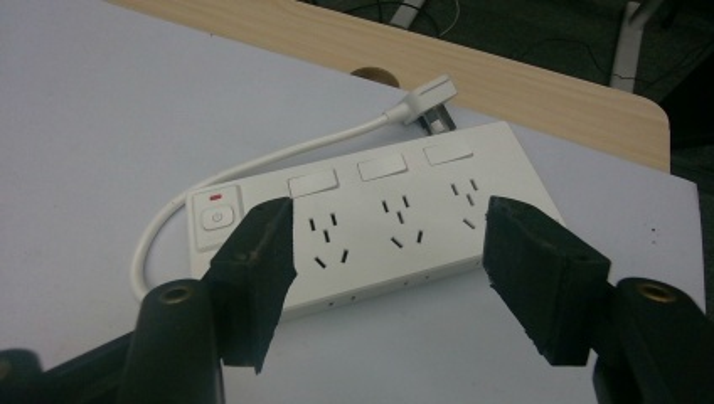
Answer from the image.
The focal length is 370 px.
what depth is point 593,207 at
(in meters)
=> 0.246
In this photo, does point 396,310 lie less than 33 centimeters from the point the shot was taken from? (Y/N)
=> Y
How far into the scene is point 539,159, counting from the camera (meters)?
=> 0.264
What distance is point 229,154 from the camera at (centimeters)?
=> 26.5
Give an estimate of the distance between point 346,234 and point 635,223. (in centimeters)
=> 19.4
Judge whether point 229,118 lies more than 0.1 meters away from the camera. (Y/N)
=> Y
